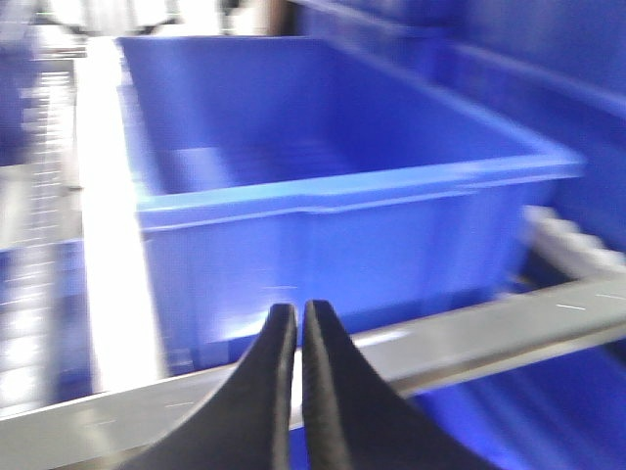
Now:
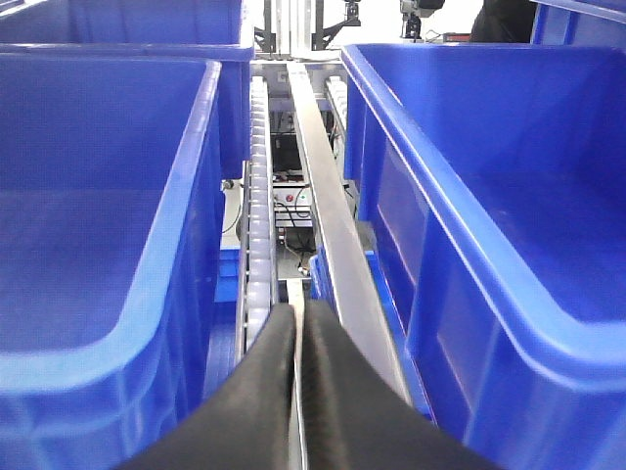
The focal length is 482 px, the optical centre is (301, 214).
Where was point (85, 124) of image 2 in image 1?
out of view
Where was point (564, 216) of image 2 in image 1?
[306, 171]
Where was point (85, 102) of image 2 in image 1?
out of view
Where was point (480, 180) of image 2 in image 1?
[248, 150]
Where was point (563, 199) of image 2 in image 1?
[309, 159]
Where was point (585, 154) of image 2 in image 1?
[326, 124]
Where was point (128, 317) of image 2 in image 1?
out of view
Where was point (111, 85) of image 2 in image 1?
out of view
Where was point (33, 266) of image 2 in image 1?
out of view
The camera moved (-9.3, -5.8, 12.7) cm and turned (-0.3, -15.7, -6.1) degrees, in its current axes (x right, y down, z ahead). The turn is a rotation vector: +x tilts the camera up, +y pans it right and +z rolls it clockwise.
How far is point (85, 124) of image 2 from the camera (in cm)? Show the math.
Match in image 1: out of view, so can't triangulate
Estimated depth ~ 52.3 cm
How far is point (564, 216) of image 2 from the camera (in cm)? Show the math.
Match in image 1: (306, 171)
Lens distortion: small
With the camera's turn undone = (306, 171) rotated by (0.3, 15.7, 6.1) degrees = (447, 175)
Disparity in x = 447 - 564 = -117 px
Pixels from centre = 447 - 301 = 146 px
Depth = (focal length * move right - pixels from centre * move ahead) / disparity = (482 * (-9.3) - 146 * 12.7) / (-117) = (-4482.6 - 1854.2) / (-117) = -6336.8 / (-117) = 54.2 cm
